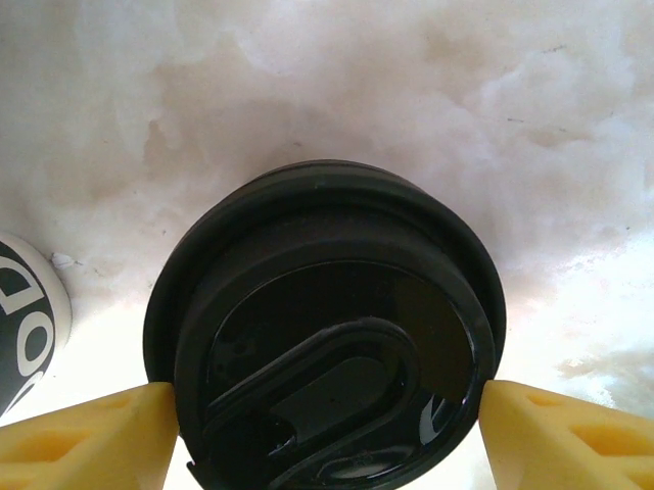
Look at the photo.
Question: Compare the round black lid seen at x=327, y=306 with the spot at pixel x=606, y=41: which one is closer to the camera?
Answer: I'd say the round black lid seen at x=327, y=306.

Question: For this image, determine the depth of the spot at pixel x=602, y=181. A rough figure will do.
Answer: I'd estimate 136 millimetres.

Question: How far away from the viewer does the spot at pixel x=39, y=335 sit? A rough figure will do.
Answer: 127 millimetres from the camera.

